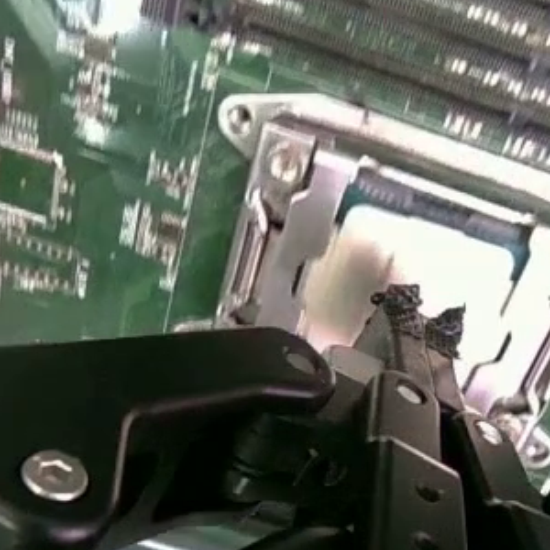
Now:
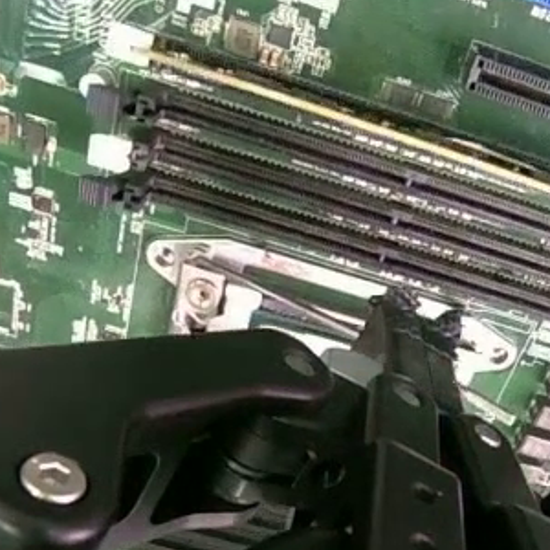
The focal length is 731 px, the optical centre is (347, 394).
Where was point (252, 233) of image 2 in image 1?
[350, 86]
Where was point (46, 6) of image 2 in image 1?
out of view
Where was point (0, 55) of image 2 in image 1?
out of view
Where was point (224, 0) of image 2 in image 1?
out of view
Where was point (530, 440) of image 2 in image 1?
out of view
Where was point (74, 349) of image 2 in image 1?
on the gripper
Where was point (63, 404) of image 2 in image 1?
on the gripper
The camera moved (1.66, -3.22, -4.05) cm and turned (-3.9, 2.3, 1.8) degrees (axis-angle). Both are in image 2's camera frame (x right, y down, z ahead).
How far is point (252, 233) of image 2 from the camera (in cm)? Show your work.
In image 1: (350, 86)
Lens distortion: small
Without the rotation = (350, 86) rotated by (3.9, -2.3, -1.8) degrees = (309, 26)
Parallax in y = 26 − 233 = -207 px
Pixels from centre = 26 − 394 = -368 px
Depth = (focal length × move down − pixels from centre × move ahead) / parallax = (731 × (-3.22) − (-368) × (-4.05)) / (-207) = (-2353.82 − 1490.4) / (-207) = -3844.22 / (-207) = 18.6 cm
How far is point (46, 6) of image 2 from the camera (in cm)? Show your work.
In image 1: out of view, so can't triangulate
Estimated depth ≈ 15.9 cm
